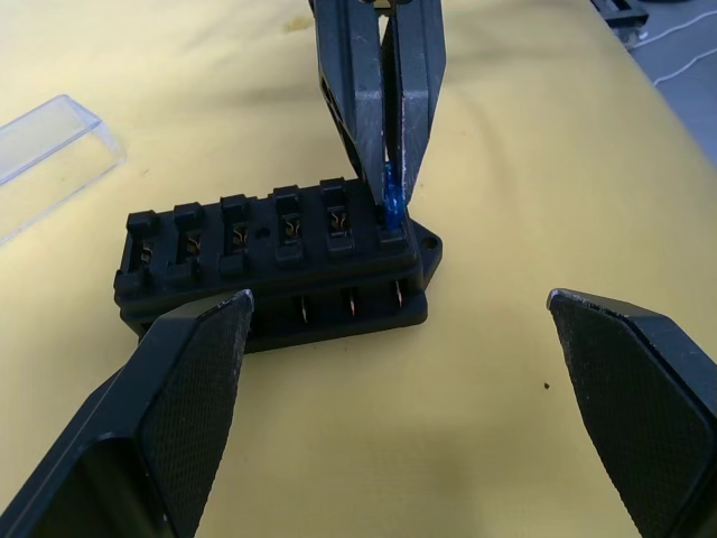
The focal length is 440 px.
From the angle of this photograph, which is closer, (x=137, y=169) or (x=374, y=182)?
(x=374, y=182)

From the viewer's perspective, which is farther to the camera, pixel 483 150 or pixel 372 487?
pixel 483 150

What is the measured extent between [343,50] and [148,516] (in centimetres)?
10.8

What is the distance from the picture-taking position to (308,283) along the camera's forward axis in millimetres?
126

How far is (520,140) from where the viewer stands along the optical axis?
0.184m

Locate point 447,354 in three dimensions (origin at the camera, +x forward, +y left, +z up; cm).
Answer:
(13.5, -2.8, -2.6)

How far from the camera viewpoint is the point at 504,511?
0.345ft

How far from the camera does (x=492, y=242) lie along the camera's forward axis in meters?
0.155

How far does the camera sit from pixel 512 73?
212 mm

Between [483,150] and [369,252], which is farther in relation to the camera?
[483,150]

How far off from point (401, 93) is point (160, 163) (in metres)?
0.132

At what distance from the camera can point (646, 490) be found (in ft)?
0.225

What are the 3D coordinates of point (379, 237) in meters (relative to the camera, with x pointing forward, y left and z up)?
(0.123, -0.006, 0.009)

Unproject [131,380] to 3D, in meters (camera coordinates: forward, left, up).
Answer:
(0.062, 0.032, -0.016)

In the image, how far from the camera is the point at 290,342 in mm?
138

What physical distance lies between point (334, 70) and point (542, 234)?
0.299 feet

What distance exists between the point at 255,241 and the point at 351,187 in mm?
34

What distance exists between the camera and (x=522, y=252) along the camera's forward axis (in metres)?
0.151

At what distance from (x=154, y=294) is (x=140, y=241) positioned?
0.024m

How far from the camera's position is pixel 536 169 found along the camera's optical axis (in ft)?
0.569

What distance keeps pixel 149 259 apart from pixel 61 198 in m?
0.090
